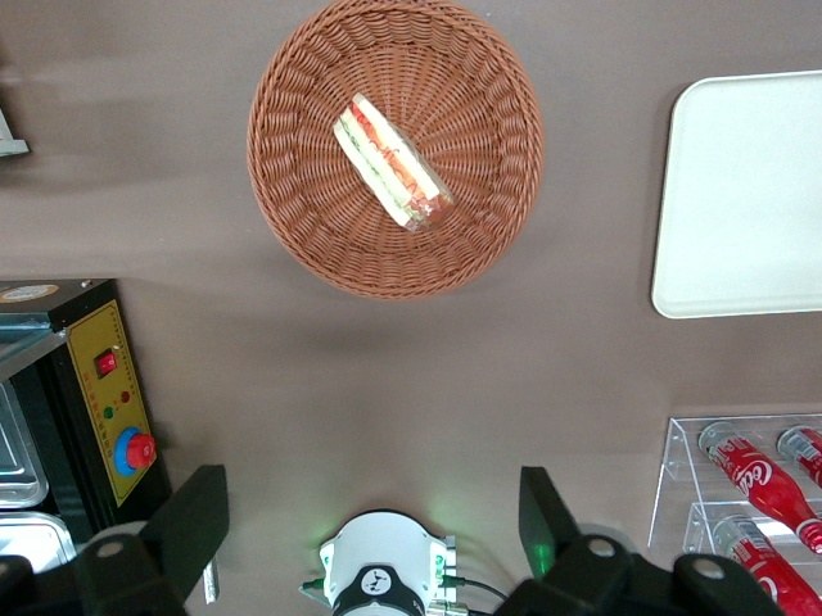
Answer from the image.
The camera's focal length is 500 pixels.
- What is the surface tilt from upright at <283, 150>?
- 31°
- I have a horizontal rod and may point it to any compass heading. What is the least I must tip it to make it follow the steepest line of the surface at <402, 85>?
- 3°
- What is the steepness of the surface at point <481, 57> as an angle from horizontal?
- 64°
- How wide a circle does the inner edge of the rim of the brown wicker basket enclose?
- 27.5 centimeters
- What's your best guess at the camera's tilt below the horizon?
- 69°
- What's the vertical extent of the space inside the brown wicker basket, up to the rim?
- 4.5 centimeters
